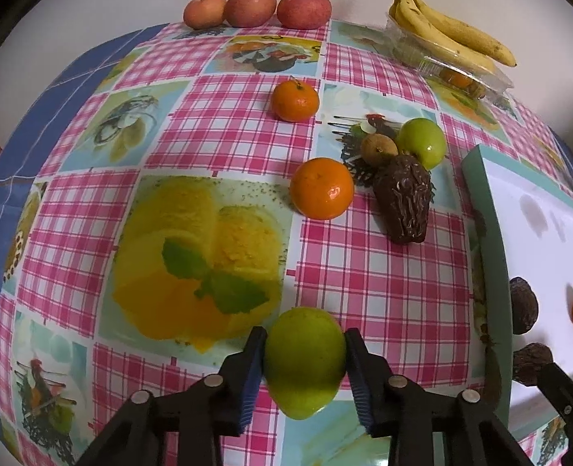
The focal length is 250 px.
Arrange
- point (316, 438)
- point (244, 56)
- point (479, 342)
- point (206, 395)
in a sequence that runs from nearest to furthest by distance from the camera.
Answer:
1. point (206, 395)
2. point (316, 438)
3. point (479, 342)
4. point (244, 56)

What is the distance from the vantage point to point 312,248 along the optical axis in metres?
0.142

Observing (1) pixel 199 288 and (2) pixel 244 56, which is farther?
(2) pixel 244 56

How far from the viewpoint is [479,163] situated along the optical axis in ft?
0.476

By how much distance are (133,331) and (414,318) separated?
0.166 metres

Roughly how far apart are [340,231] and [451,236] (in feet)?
0.277

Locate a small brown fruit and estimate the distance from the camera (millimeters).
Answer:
[375,147], 153 millimeters

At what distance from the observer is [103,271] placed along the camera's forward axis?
13.0cm

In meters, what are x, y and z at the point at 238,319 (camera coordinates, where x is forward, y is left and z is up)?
(0.124, 0.026, -0.045)

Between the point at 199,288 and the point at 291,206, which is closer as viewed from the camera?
the point at 199,288

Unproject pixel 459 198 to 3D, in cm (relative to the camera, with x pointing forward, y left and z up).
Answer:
(16.5, -13.7, 3.2)

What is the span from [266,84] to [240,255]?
16.3 cm

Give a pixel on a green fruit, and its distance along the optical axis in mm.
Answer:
(304, 359), 87 mm

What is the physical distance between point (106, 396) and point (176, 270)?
3.73 inches

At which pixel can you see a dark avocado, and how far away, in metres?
(406, 202), 0.131 metres

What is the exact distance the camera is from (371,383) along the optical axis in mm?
68

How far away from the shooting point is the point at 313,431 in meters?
0.100

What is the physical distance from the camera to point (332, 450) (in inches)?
3.71

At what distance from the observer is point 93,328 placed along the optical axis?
115 mm

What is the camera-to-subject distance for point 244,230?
0.145 meters
